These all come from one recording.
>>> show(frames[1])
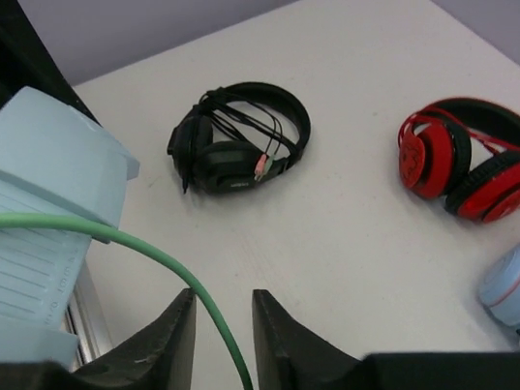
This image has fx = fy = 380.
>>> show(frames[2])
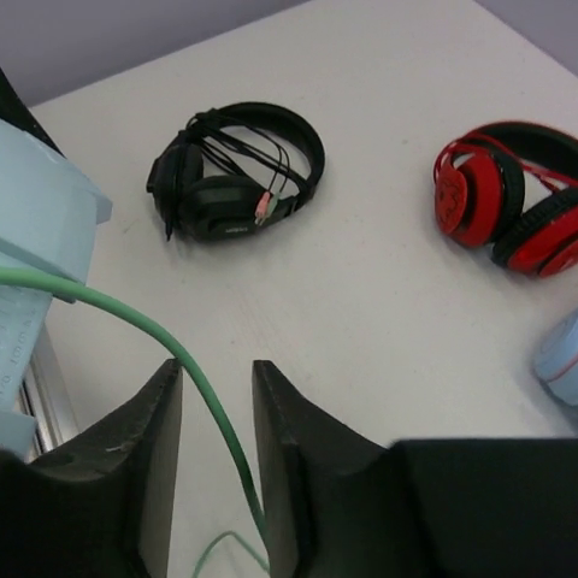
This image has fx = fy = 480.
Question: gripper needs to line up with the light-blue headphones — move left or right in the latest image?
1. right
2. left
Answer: 1

